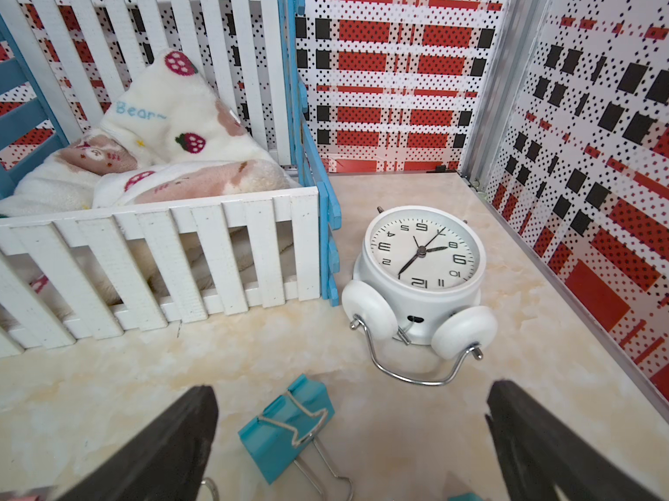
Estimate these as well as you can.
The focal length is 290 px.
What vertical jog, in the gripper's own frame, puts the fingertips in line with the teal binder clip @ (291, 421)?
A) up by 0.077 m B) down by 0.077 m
B
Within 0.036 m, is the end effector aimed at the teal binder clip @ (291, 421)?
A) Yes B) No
B
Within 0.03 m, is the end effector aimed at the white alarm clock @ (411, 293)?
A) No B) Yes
A
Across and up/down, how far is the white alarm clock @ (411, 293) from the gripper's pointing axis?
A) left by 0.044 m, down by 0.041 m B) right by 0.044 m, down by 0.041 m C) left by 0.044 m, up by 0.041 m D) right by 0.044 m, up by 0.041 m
B
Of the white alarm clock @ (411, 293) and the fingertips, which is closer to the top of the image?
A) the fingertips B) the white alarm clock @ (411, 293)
B
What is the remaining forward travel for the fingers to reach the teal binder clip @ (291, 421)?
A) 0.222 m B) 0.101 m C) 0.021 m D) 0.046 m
D
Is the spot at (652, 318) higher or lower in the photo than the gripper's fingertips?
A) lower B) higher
B
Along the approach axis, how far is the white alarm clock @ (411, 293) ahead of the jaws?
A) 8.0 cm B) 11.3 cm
B
